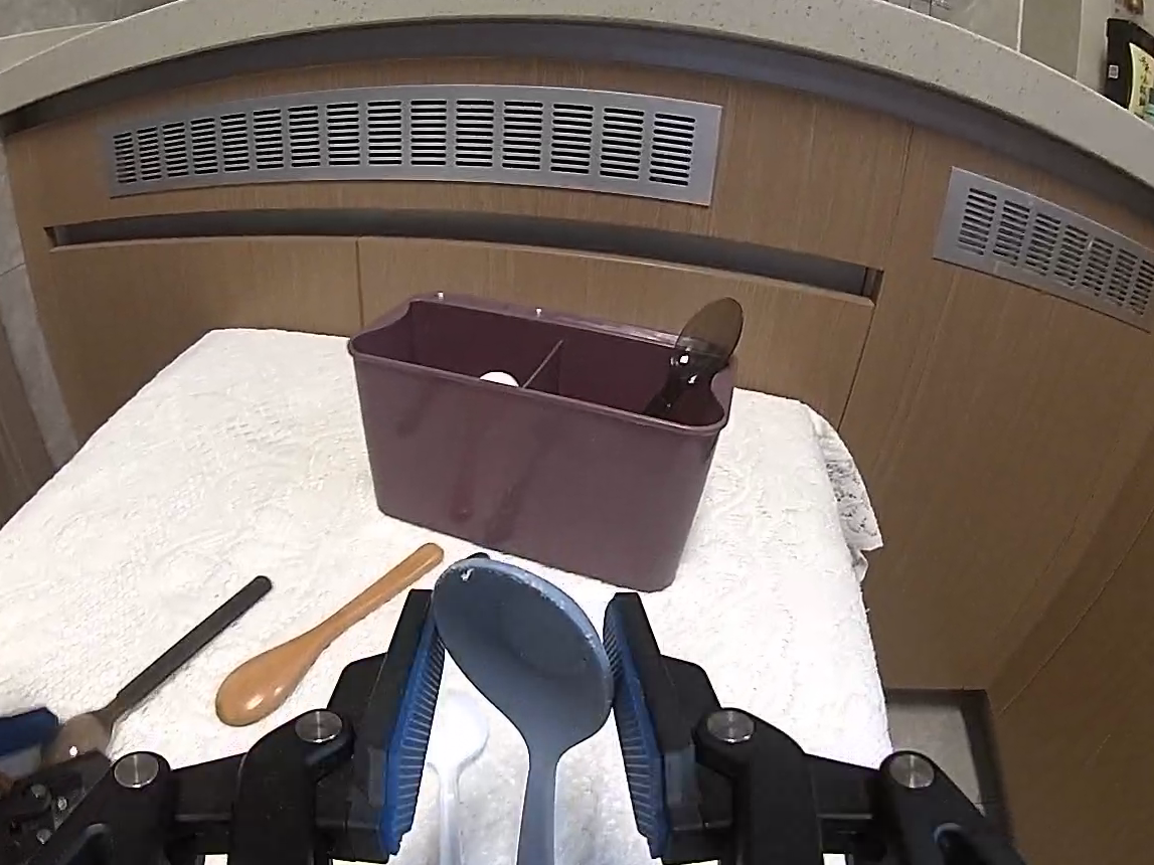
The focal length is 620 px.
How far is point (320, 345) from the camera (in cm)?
53.4
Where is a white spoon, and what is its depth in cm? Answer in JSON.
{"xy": [457, 742], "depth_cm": 24.1}
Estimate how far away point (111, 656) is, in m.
0.254
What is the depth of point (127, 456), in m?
0.389
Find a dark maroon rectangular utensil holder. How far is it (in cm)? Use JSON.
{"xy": [552, 470], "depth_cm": 29.1}
